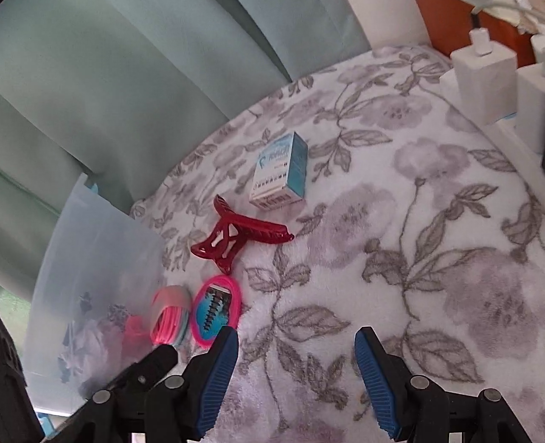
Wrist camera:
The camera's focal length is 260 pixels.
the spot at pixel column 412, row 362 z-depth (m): 0.11
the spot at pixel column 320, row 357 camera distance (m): 0.15
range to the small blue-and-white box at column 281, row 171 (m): 0.23
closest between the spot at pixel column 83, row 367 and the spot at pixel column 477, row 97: spot at pixel column 477, row 97
